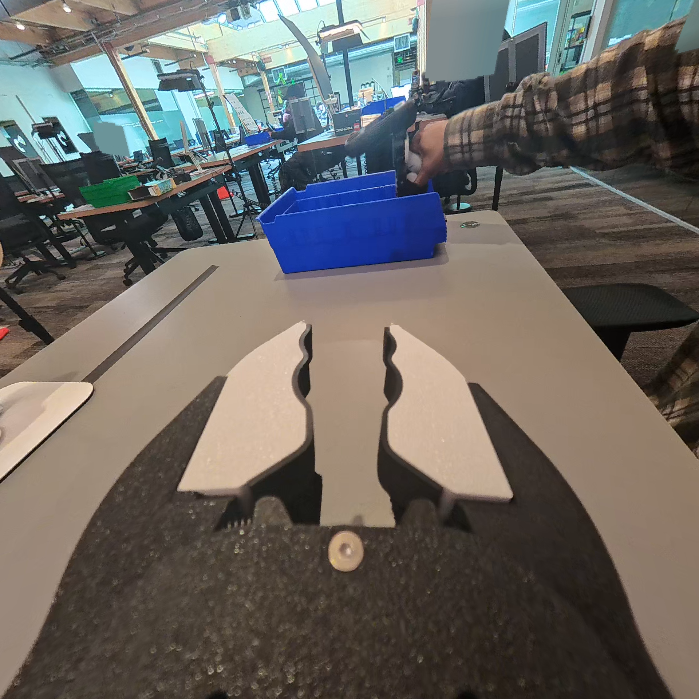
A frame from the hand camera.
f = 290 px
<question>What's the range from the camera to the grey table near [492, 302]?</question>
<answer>Looking through the camera, the grey table near [492, 302] is about 36.2 cm away.</answer>
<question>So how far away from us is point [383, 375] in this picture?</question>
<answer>Measured from the camera, point [383, 375] is 29.8 cm away.</answer>
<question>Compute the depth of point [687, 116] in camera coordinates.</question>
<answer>The image puts point [687, 116] at a depth of 30.5 cm.</answer>
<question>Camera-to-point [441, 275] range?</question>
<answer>In this image, the depth of point [441, 275] is roughly 43.6 cm.</answer>
